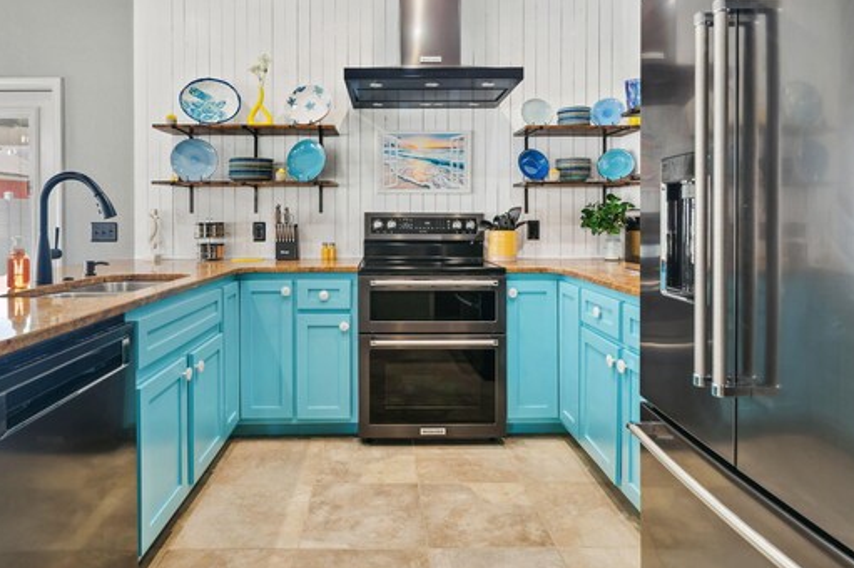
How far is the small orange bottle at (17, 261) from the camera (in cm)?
173.3
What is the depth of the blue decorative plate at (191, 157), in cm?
321.9
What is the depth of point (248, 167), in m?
3.109
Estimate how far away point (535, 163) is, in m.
3.264
